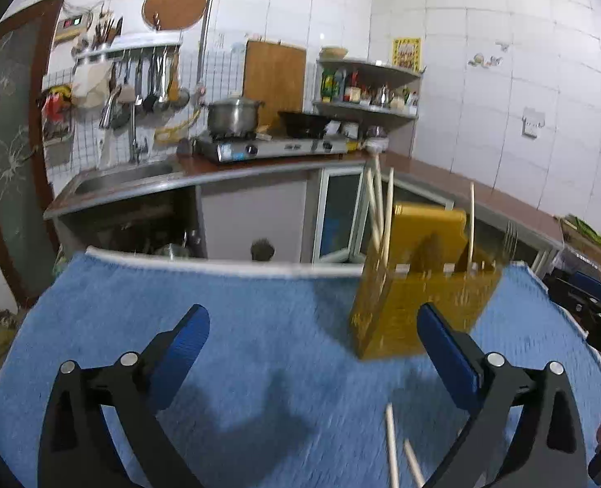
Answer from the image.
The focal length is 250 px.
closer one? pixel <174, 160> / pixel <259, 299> pixel <259, 299>
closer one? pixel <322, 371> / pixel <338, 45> pixel <322, 371>
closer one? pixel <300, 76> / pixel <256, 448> pixel <256, 448>
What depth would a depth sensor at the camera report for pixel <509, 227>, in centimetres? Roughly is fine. 77cm
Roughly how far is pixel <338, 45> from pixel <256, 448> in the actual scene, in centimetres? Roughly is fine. 212cm
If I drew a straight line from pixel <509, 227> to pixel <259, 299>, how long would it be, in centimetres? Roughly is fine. 100cm
